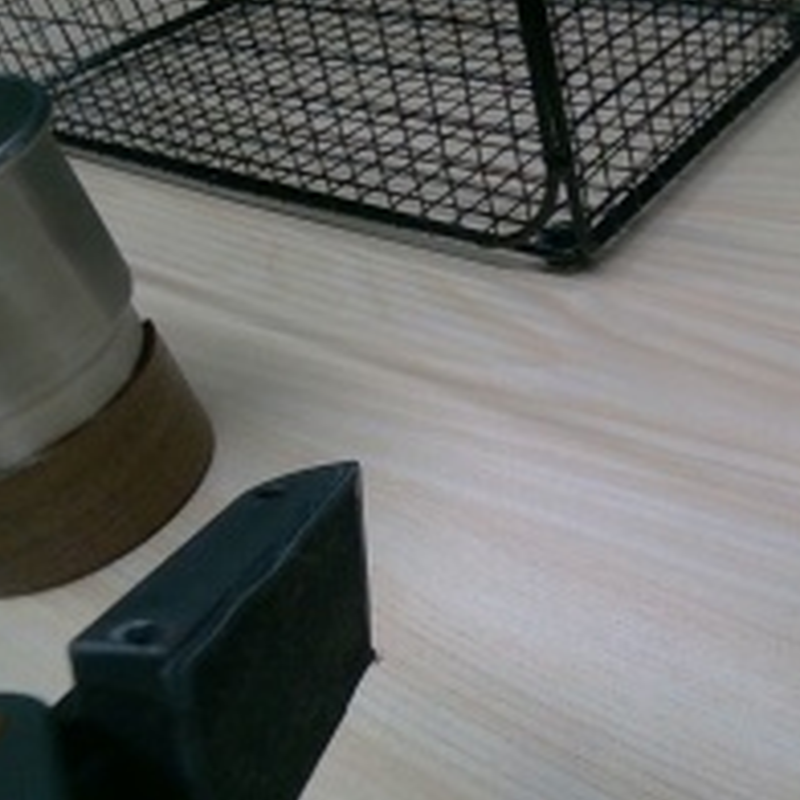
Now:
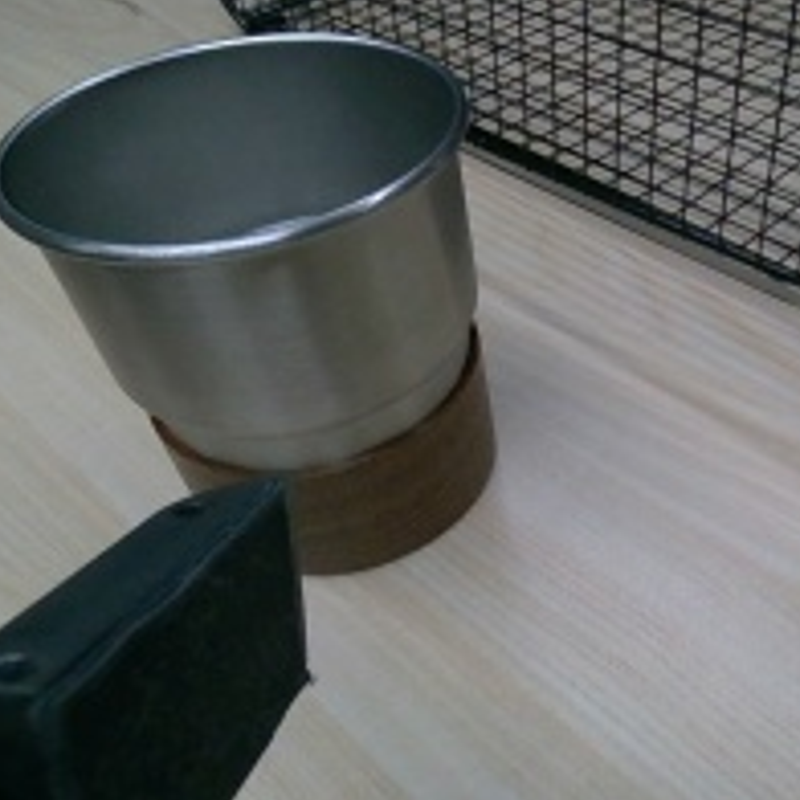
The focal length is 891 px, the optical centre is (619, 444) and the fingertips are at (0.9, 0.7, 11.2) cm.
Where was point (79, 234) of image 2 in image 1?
out of view
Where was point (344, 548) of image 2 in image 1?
[45, 559]
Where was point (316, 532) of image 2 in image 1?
[8, 547]
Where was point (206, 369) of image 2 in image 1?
out of view
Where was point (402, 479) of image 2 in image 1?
[85, 478]
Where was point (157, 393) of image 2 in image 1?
out of view
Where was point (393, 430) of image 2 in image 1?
[67, 425]
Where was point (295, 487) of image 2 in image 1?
out of view
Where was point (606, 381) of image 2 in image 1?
[327, 369]
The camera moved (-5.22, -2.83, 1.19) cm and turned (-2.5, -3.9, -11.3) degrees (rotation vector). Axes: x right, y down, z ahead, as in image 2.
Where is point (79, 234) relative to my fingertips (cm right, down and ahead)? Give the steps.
Match in image 1: out of view, so can't triangulate
Estimated depth ≈ 16.4 cm
Right of the camera = (x - centre x) · depth / focal length = (79 - 619) · 16.4 / 891 = -9.9 cm
Down from the camera = (y - centre y) · depth / focal length = (234 - 444) · 16.4 / 891 = -3.9 cm
Offset = (right, down, depth) - fingertips = (-9.9, -3.9, 16.4) - (0.9, 0.7, 11.2) = (-10.8, -4.6, 5.2) cm
Between the fingers? no
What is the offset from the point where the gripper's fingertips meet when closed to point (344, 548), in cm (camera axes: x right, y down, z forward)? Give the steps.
Match in image 1: (45, 559)
Lens distortion: small
Corrected for the turn = (45, 559) rotated by (2.5, 3.9, 11.3) degrees = (121, 412)
Disparity in x = 121 - 344 = -223 px
Pixels from centre = 121 - 619 = -498 px
Depth = (focal length · move right - pixels from centre · move ahead) / disparity = (891 · (-5.22) - (-498) · 1.19) / (-223) = (-4651.02 - (-592.62)) / (-223) = -4058.4 / (-223) = 18.2 cm
Right of the camera = (x - centre x) · depth / focal length = (344 - 619) · 18.2 / 891 = -5.6 cm
Down from the camera = (y - centre y) · depth / focal length = (548 - 444) · 18.2 / 891 = 2.1 cm
Offset = (right, down, depth) - fingertips = (-5.6, 2.1, 18.2) - (0.9, 0.7, 11.2) = (-6.5, 1.4, 7.0) cm
Between the fingers? no
